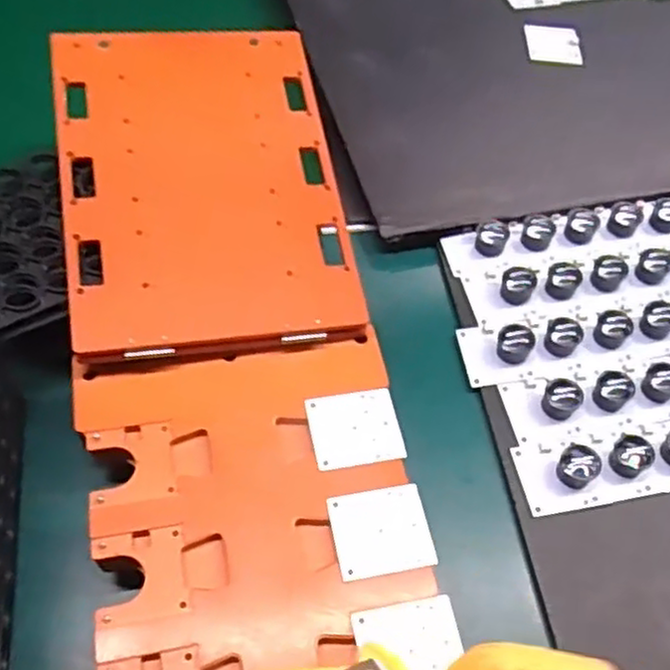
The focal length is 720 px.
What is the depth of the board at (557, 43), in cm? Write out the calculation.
Edge pixels: (525, 43), (580, 47)
True span ~ 4.7 cm
Span in the image = sqrt((580 - 525)**2 + (47 - 43)**2) = 55 px
Distance from the camera = focal length * true span / span in the image = 720 * 4.7 / 55 = 61.5 cm
